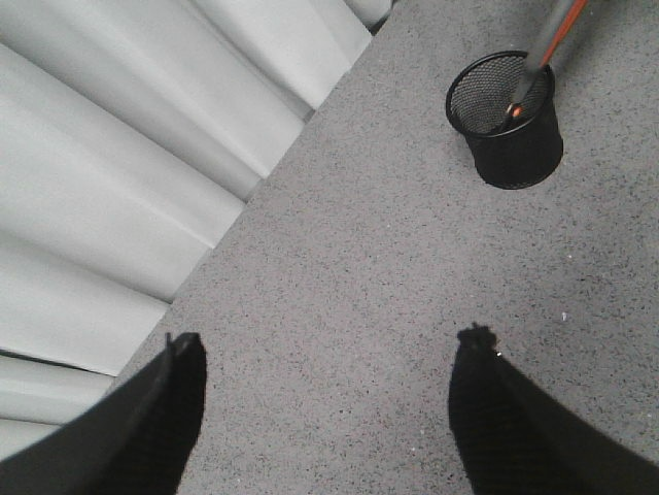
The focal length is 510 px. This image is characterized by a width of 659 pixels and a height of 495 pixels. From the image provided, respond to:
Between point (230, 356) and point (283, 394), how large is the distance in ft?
0.277

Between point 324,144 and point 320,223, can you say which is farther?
point 324,144

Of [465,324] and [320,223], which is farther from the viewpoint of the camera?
[320,223]

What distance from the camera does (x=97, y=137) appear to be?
470 mm

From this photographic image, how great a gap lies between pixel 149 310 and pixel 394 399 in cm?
32.1

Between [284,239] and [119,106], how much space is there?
0.730ft

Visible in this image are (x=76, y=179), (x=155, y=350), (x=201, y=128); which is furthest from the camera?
(x=155, y=350)

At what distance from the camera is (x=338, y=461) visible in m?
0.453

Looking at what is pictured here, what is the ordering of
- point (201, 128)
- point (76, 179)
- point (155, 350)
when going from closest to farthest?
point (76, 179) → point (201, 128) → point (155, 350)

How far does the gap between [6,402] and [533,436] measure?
0.589 meters

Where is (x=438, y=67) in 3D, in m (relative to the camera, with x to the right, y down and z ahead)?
(0.127, -0.188, 0.602)

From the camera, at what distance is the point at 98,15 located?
43.2 cm

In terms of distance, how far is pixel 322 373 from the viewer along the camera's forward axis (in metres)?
0.497

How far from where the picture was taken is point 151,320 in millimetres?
618

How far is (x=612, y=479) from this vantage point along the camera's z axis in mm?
65

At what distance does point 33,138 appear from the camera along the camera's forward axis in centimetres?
43.5

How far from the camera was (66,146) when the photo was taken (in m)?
0.446

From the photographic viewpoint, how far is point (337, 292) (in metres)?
0.530

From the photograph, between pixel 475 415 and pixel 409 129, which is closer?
pixel 475 415

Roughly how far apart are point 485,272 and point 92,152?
37.6cm

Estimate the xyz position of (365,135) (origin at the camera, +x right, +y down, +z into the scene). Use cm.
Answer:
(4.2, -11.0, 60.9)

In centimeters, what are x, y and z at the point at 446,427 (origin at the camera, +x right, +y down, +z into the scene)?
(9.6, 16.6, 42.5)

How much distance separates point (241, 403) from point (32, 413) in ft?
0.757
